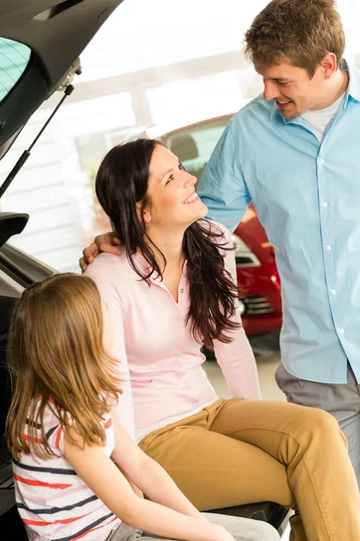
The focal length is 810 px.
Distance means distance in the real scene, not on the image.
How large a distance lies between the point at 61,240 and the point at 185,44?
6.38 feet

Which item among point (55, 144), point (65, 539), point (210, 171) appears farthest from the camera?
point (55, 144)

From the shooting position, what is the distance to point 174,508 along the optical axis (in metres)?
1.48

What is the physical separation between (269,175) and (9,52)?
677 millimetres

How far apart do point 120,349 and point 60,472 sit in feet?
1.07

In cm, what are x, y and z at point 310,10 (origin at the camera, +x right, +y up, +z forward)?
(29, 58, 181)

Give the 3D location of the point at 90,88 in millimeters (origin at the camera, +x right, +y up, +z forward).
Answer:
(-743, 1518, 6736)

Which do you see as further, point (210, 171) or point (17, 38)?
point (210, 171)

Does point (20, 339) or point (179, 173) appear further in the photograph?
point (179, 173)

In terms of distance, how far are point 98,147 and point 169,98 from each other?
72 cm

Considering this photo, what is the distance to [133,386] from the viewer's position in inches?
69.2

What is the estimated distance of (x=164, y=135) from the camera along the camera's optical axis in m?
5.04

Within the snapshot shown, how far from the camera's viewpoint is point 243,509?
1.61 metres

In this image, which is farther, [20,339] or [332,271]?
[332,271]

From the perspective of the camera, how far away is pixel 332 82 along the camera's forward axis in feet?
6.12

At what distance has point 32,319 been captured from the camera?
4.69ft

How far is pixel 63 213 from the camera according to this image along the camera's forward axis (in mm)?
6755

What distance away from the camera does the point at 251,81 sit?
6633 mm

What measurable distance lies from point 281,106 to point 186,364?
0.63 m

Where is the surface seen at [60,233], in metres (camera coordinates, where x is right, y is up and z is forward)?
(-1.01, 0.31, 6.76)

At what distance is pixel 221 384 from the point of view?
423cm

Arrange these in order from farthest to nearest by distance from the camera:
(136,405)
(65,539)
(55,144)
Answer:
(55,144) → (136,405) → (65,539)

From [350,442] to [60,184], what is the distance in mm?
5197
